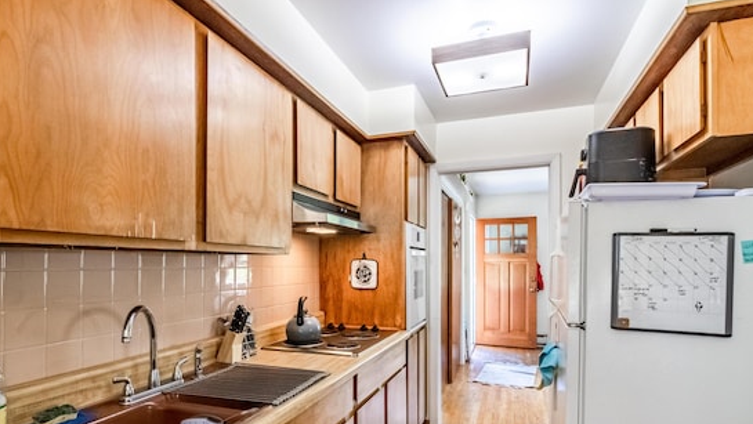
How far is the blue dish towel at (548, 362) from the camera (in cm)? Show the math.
Opposite edges: (551, 342), (546, 386)
True span ≈ 23.6 cm
Apparent span = √((551 − 546)² + (386 − 342)²) = 44 px
Focal length ≈ 410 px
Depth = focal length × true span ÷ apparent span = 410 × 23.6 ÷ 44 = 219.9 cm
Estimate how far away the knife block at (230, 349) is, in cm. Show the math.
Opposite edges: (229, 330), (229, 364)
True span ≈ 14.8 cm
Apparent span = 364 − 330 = 34 px
Depth = focal length × true span ÷ apparent span = 410 × 14.8 ÷ 34 = 178.5 cm
